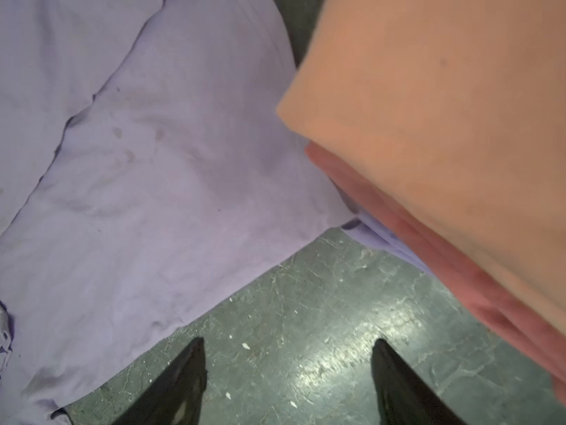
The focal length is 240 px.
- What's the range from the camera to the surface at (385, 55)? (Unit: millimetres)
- 67 millimetres
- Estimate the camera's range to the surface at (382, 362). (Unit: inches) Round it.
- 3 inches
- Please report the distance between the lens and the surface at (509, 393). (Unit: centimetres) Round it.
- 14 centimetres
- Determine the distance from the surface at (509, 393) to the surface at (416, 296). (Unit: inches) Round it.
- 3 inches
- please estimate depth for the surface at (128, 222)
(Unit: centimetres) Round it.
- 22 centimetres
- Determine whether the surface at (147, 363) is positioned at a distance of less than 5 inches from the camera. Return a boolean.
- false
